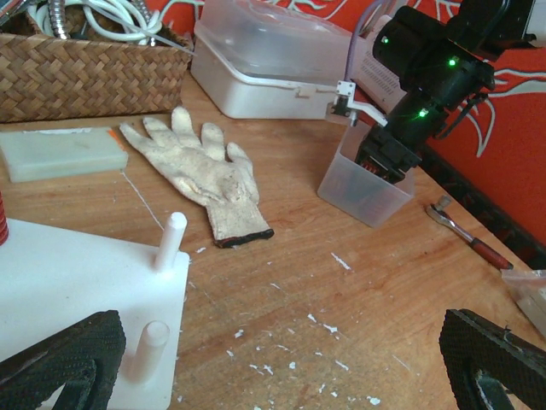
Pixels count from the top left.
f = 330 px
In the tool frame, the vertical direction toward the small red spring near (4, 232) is down.
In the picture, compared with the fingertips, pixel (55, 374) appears lower.
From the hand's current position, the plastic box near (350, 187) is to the right.
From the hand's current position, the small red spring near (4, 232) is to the left.
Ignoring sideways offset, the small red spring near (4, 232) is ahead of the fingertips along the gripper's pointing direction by 0.120 meters.
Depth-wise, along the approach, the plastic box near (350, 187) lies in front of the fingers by 0.320 meters.
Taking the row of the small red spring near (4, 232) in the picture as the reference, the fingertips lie below it.
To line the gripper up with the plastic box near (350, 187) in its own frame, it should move 0.086 meters right and 0.085 meters down.
